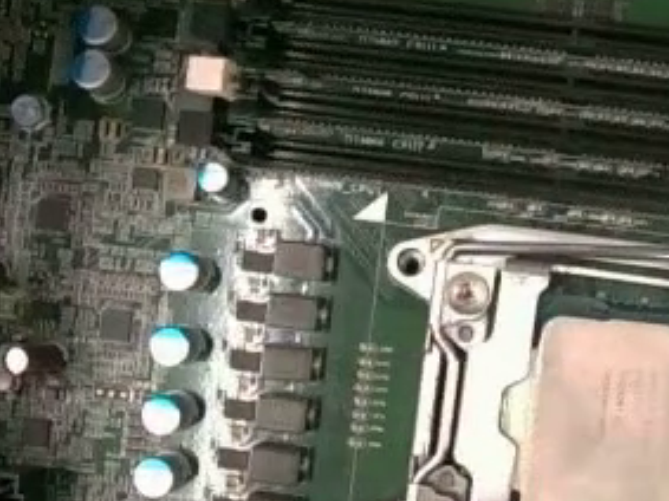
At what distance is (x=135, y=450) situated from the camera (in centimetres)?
19.8

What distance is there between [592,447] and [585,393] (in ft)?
0.04

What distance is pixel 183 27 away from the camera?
20.4cm

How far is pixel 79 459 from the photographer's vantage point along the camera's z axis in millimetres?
200

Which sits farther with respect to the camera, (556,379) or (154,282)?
(154,282)

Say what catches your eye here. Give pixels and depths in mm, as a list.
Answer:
- cpu (637,433): 174 mm
- closed cover (447,443): 183 mm

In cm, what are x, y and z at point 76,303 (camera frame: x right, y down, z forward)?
(-5.2, 1.1, 20.2)

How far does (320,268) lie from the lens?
7.40 inches

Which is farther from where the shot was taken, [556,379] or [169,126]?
[169,126]

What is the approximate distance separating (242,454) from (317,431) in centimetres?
1.6

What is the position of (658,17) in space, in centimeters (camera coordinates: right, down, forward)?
(6.5, -4.7, 18.6)

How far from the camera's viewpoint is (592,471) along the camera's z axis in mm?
175

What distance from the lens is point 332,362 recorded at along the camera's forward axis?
19.3 centimetres

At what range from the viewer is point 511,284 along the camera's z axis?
18.3 cm

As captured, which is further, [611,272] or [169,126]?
[169,126]

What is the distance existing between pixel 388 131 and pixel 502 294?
41 millimetres

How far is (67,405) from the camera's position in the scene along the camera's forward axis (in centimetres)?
20.1

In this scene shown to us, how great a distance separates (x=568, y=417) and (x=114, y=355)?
0.09m
